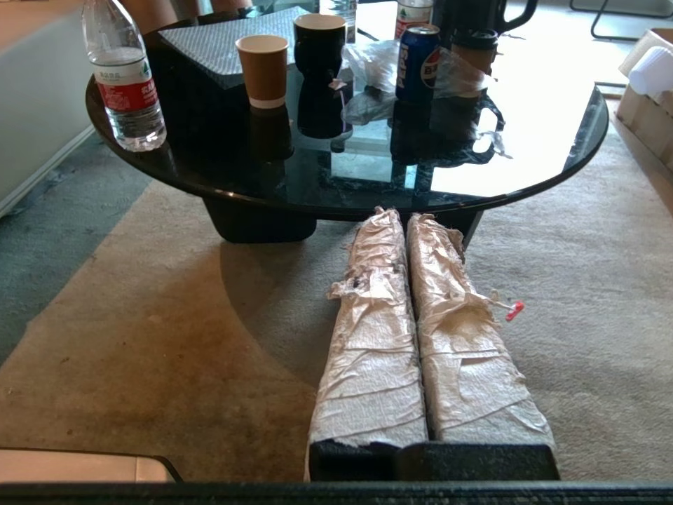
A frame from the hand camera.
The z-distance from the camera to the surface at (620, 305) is 39.1 inches.
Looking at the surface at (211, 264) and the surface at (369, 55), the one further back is the surface at (211, 264).
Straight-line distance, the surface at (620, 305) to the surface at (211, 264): 37.9 inches.
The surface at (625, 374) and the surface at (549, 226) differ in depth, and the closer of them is the surface at (625, 374).
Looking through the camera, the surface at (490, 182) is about 23.8 inches away.
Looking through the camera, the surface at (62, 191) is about 52.0 inches away.
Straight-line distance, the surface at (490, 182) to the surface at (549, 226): 28.0 inches.
